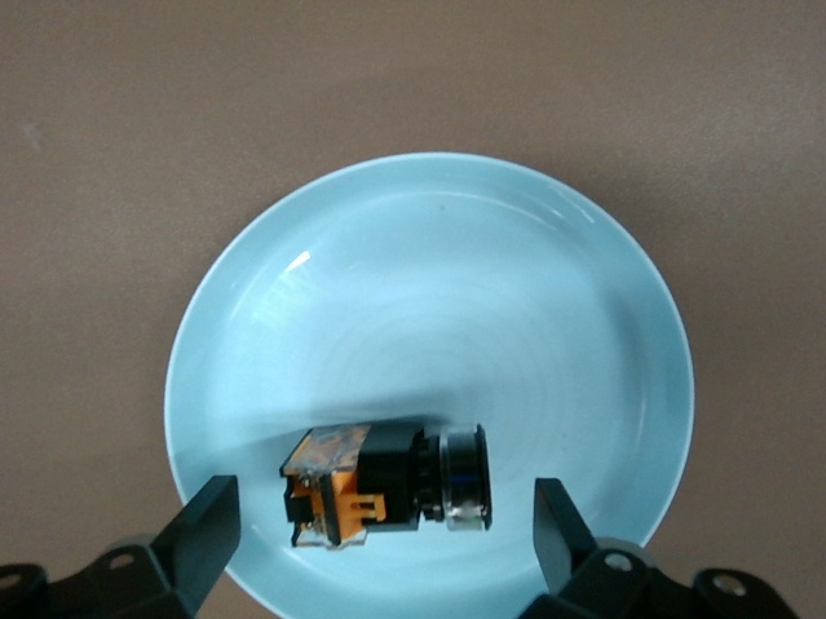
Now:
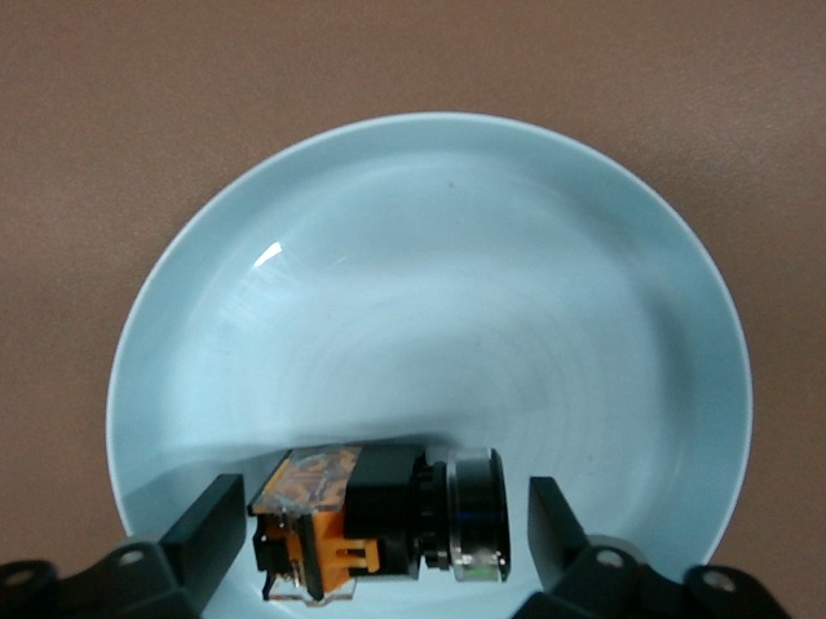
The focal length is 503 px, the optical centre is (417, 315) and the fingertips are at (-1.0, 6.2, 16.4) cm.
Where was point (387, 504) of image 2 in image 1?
[392, 467]
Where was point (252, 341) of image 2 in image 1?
[280, 338]
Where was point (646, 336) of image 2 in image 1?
[608, 331]
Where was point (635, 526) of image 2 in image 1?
[603, 492]
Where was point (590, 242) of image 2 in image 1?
[558, 253]
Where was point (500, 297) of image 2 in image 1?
[485, 299]
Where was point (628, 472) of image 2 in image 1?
[596, 447]
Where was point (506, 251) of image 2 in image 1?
[488, 261]
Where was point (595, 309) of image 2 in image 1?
[564, 308]
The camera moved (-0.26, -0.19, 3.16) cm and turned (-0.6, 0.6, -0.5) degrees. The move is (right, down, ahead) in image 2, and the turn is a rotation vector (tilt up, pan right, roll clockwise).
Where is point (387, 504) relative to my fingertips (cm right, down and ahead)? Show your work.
Same point in image 1: (392, 467)
Lens distortion: small
Without the rotation = (392, 467) rotated by (0.6, -0.6, 0.5) degrees = (386, 461)
Shift in y = 461 − 504 = -43 px
Pixels from centre = 461 − 315 = 146 px
Depth = (focal length × move down − pixels from centre × move ahead) ÷ shift = (503 × (-0.19) − 146 × 3.16) ÷ (-43) = (-95.57 − 461.36) ÷ (-43) = -556.93 ÷ (-43) = 13.0 cm
Right of the camera = (x − centre x) × depth ÷ focal length = (387 − 417) × 13.0 ÷ 503 = -0.8 cm
Down from the camera = (y − centre y) × depth ÷ focal length = (504 − 315) × 13.0 ÷ 503 = 4.9 cm
From the fingertips = (right, down, depth) − fingertips = (-0.8, 4.9, 13.0) − (-1.0, 6.2, 16.4) = (0.2, -1.3, -3.4) cm
Would the fingertips close on that exact spot? maybe
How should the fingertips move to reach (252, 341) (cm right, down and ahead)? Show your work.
Same point in image 1: (280, 338)
Lens distortion: small
Without the rotation = (280, 338) rotated by (0.6, -0.6, 0.5) degrees = (274, 332)
Shift in x = 274 − 252 = 22 px
Pixels from centre = 274 − 417 = -143 px
Depth = (focal length × move right − pixels from centre × move ahead) ÷ shift = (503 × (-0.26) − (-143) × 3.16) ÷ 22 = (-130.78 − (-451.88)) ÷ 22 = 321.1 ÷ 22 = 14.6 cm
Right of the camera = (x − centre x) × depth ÷ focal length = (252 − 417) × 14.6 ÷ 503 = -4.8 cm
Down from the camera = (y − centre y) × depth ÷ focal length = (341 − 315) × 14.6 ÷ 503 = 0.8 cm
From the fingertips = (right, down, depth) − fingertips = (-4.8, 0.8, 14.6) − (-1.0, 6.2, 16.4) = (-3.8, -5.4, -1.8) cm
Would the fingertips close on that exact spot? no
